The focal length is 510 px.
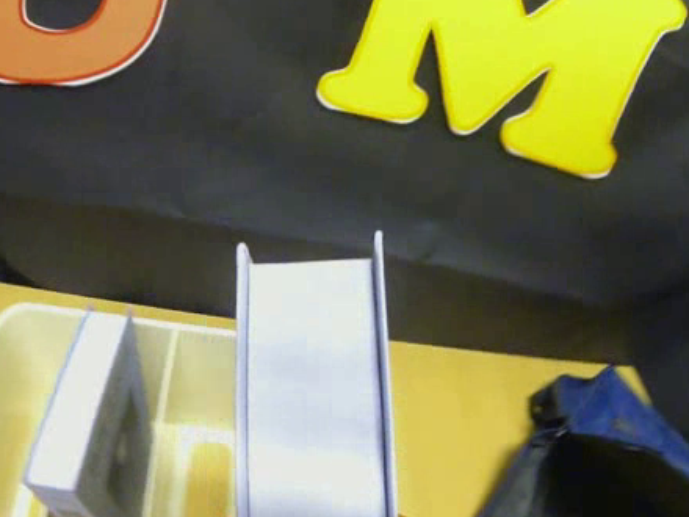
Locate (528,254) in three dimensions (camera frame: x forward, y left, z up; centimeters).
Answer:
(58.3, -22.7, 0.9)

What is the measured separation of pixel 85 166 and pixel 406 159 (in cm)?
34.8

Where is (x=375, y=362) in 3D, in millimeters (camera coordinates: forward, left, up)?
(130, -8, -32)

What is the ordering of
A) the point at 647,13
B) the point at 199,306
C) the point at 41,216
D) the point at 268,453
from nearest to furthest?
the point at 268,453
the point at 647,13
the point at 41,216
the point at 199,306

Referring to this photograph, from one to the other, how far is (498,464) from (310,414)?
535mm

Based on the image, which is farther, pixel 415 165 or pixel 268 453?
pixel 415 165

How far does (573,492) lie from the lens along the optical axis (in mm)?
471

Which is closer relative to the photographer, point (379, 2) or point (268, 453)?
point (268, 453)

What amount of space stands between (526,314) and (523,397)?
140 millimetres

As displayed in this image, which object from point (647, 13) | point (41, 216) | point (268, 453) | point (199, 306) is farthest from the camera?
point (199, 306)

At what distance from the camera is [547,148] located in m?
0.500

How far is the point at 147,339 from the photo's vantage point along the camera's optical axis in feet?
1.279

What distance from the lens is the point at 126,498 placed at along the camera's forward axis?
311mm

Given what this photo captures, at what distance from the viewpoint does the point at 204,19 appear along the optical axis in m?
0.406

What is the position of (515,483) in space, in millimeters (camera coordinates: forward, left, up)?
(480, -197, -281)

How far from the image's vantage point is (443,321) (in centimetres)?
65.6

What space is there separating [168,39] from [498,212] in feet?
1.346

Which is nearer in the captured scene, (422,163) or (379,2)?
(379,2)

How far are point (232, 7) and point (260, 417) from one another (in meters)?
0.432

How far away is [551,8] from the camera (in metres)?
0.401

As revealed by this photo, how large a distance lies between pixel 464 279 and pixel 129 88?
456mm

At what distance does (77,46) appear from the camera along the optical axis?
40.0 cm

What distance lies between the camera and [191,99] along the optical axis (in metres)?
0.454
